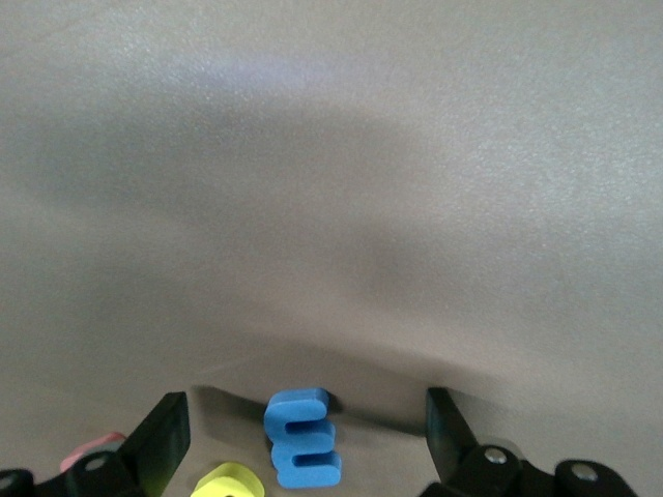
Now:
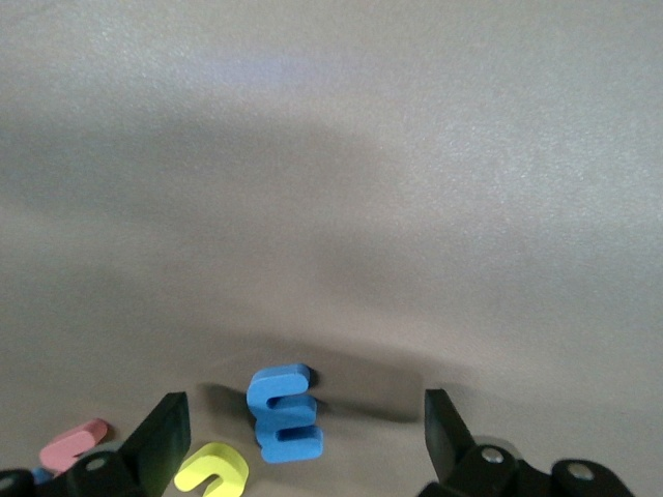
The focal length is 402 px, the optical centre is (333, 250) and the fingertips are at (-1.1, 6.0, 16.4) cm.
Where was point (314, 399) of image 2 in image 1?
[332, 425]
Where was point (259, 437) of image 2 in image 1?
[275, 461]
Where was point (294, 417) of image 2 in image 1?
[312, 443]
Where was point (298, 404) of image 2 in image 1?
[316, 430]
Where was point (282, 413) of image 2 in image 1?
[299, 439]
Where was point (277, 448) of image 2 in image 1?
[293, 474]
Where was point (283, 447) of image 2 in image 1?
[300, 473]
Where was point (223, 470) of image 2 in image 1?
[238, 492]
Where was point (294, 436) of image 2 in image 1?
[311, 462]
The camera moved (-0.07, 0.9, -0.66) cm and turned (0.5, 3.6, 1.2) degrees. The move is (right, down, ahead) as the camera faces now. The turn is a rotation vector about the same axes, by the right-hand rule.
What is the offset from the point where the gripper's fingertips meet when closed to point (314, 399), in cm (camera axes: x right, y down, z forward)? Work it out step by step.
Same point in image 1: (332, 425)
Lens distortion: small
Corrected for the turn = (332, 425) rotated by (-0.5, -3.6, -1.2) degrees = (310, 430)
Disparity in y = 430 - 399 = 31 px
Pixels from centre = 430 - 250 = 180 px
Depth = (focal length · move down - pixels from centre · move ahead) / disparity = (402 · 0.9 - 180 · (-0.66)) / 31 = (361.8 - (-118.8)) / 31 = 480.6 / 31 = 15.5 cm
Right of the camera = (x - centre x) · depth / focal length = (314 - 333) · 15.5 / 402 = -0.7 cm
Down from the camera = (y - centre y) · depth / focal length = (399 - 250) · 15.5 / 402 = 5.7 cm
From the fingertips = (right, down, depth) - fingertips = (-0.7, 5.7, 15.5) - (-1.1, 6.0, 16.4) = (0.4, -0.3, -0.9) cm
Between the fingers? yes
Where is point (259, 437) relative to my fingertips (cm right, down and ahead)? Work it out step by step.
Same point in image 1: (275, 461)
Lens distortion: small
Corrected for the turn = (275, 461) rotated by (-0.5, -3.6, -1.2) degrees = (253, 469)
Disparity in y = 469 - 437 = 32 px
Pixels from centre = 469 - 250 = 219 px
Depth = (focal length · move down - pixels from centre · move ahead) / disparity = (402 · 0.9 - 219 · (-0.66)) / 32 = (361.8 - (-144.54)) / 32 = 506.34 / 32 = 15.8 cm
Right of the camera = (x - centre x) · depth / focal length = (259 - 333) · 15.8 / 402 = -2.9 cm
Down from the camera = (y - centre y) · depth / focal length = (437 - 250) · 15.8 / 402 = 7.3 cm
From the fingertips = (right, down, depth) - fingertips = (-2.9, 7.3, 15.8) - (-1.1, 6.0, 16.4) = (-1.8, 1.3, -0.6) cm
Between the fingers? maybe
